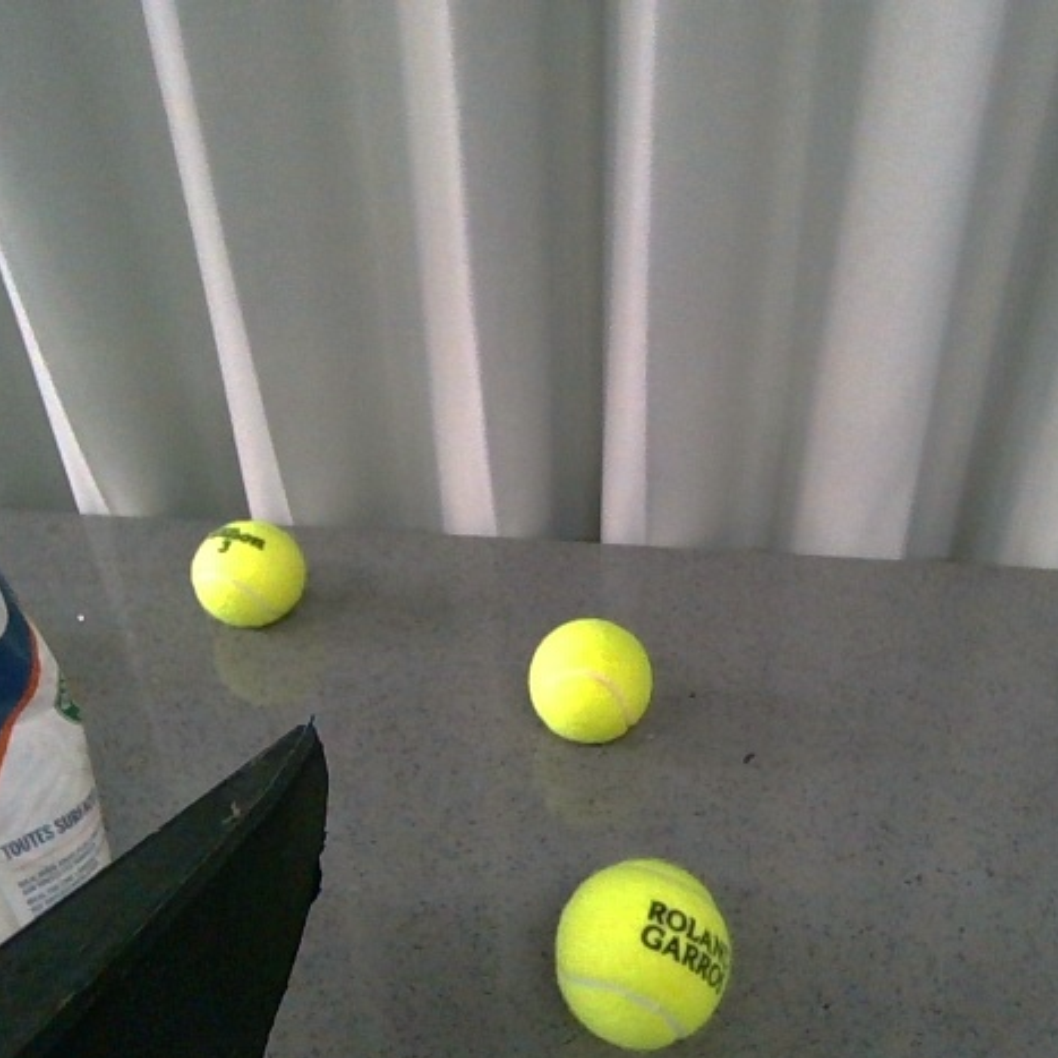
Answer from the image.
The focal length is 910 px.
narrower than 2.9 centimetres, the tennis ball near x=642, y=945?
[1] Yes
[2] No
-> [2] No
